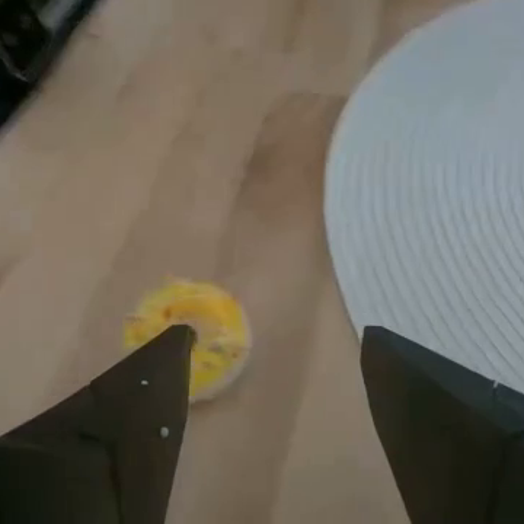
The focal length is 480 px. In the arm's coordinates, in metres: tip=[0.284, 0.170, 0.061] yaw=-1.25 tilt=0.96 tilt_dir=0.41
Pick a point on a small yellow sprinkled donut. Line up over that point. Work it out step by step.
Small yellow sprinkled donut: at (188, 303)
Spot straight below the gripper: (293, 432)
Gap right in the image ≈ -0.035 m
Gap up in the image ≈ 0.042 m
Image right, in the arm's axes = (cos(yaw), sin(yaw)) = (cos(-1.25), sin(-1.25)) = (0.315, -0.949)
Image up, in the arm's axes = (-sin(yaw), cos(yaw)) = (0.949, 0.315)
Move = gap right × image right + gap up × image up = -0.035 × (0.315, -0.949) + 0.042 × (0.949, 0.315) = (0.029, 0.046) m
Target = tip + move = (0.284, 0.170) + (0.029, 0.046) = (0.313, 0.216) m
Distance to move = √(0.029² + 0.046²) = 0.054 m
Lined up before the move (within 0.02 m)? 0.054 ≥ 0.02, so no
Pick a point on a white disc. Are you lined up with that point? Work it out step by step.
White disc: at (518, 169)
Spot straight below the gripper: (293, 432)
Gap right in the image ≈ 0.110 m
Gap up in the image ≈ 0.111 m
Image right, in the arm's axes = (cos(yaw), sin(yaw)) = (cos(-1.25), sin(-1.25)) = (0.315, -0.949)
Image up, in the arm's axes = (-sin(yaw), cos(yaw)) = (0.949, 0.315)
Move = gap right × image right + gap up × image up = 0.110 × (0.315, -0.949) + 0.111 × (0.949, 0.315) = (0.140, -0.069) m
Target = tip + move = (0.284, 0.170) + (0.140, -0.069) = (0.424, 0.101) m
Distance to move = √(0.140² + (-0.069)²) = 0.156 m
Lined up (within 0.02 m)? 0.156 ≥ 0.02, so no
